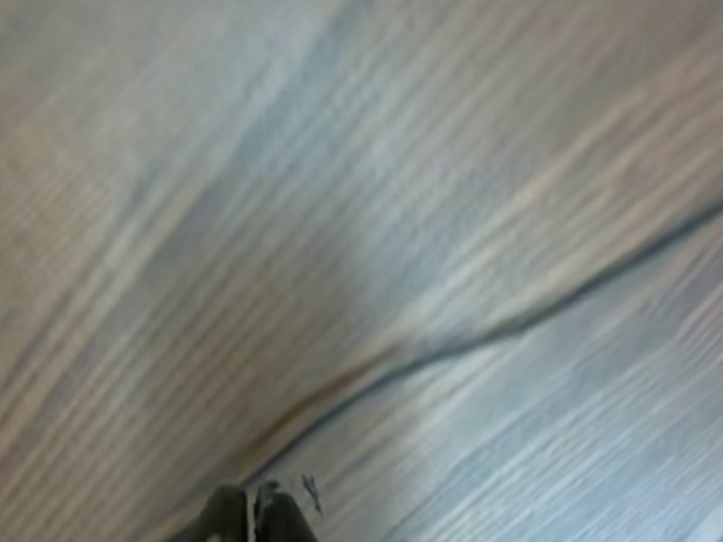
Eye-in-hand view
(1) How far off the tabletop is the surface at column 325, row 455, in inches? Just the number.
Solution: 0.0
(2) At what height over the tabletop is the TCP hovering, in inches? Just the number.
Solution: 8.6
